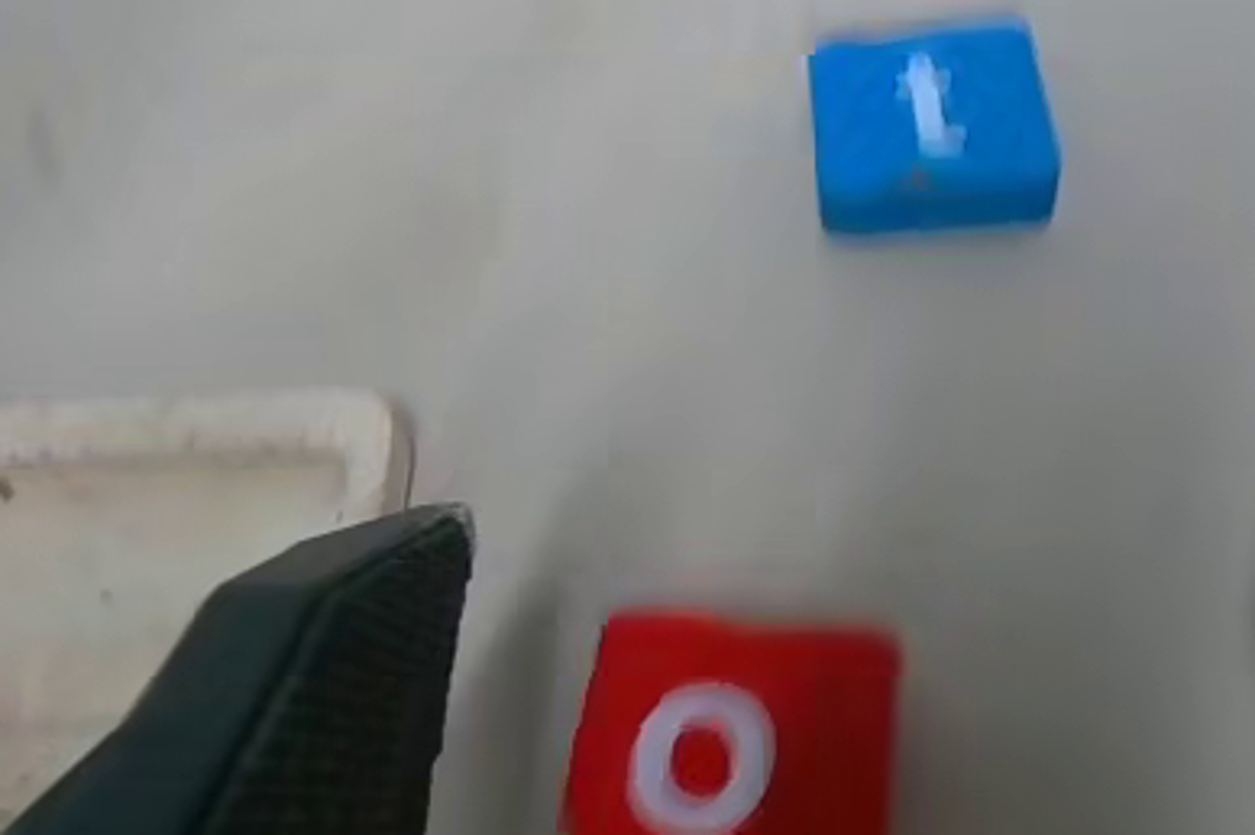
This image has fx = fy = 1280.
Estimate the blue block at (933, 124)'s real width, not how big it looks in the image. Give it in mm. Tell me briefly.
27 millimetres

